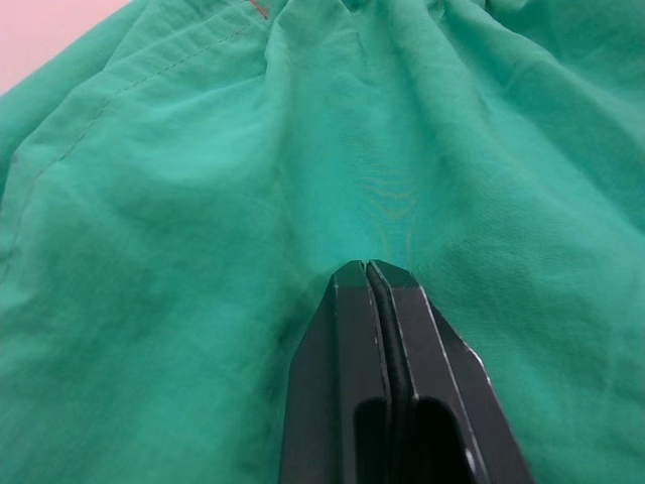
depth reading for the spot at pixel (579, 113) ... 11.0 cm
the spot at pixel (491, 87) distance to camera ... 12.5 cm
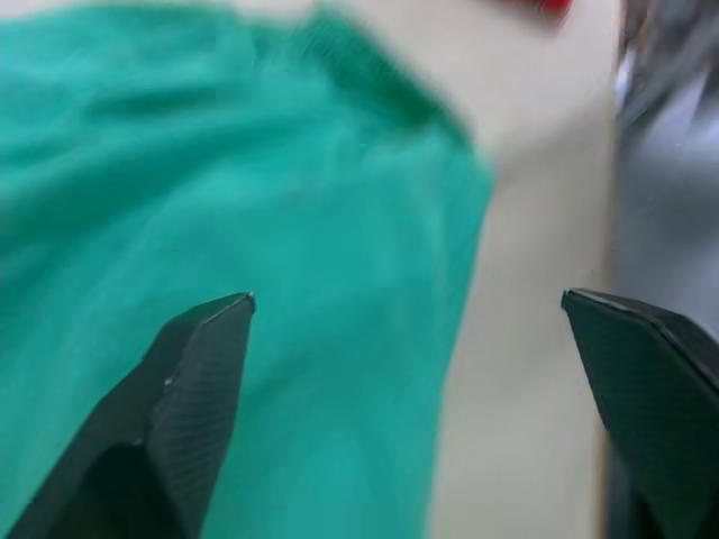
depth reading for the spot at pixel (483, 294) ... 17.3 cm
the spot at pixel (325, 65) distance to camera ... 21.2 cm
